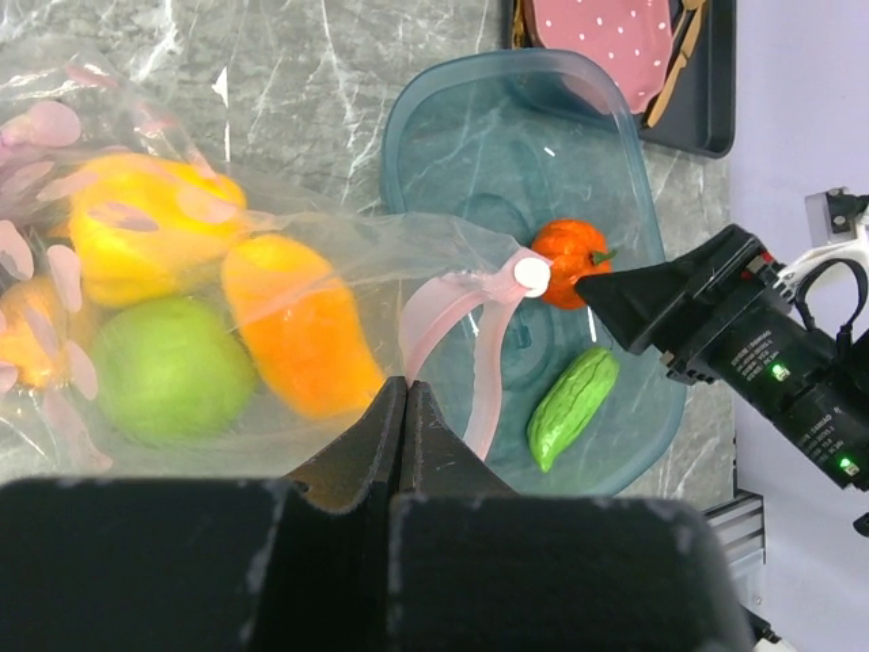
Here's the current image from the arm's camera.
Q1. Give me the width of the green cucumber, please. In cm, please. Round it.
A1. 4 cm

Q2. Not the length, the width: how wide is the yellow pepper @ <152, 227>, in cm? Round it.
A2. 9 cm

Q3. How far does the red-orange tomato @ <572, 243> lie from the point of view of this shot, in cm? Round it.
A3. 46 cm

Q4. Work out how far the green cucumber is from the camera's viewpoint. In cm, please. Round it.
A4. 48 cm

Q5. For my depth test, please say which of the yellow pepper @ <152, 227> and the pink plate is the farther object.
A5. The pink plate

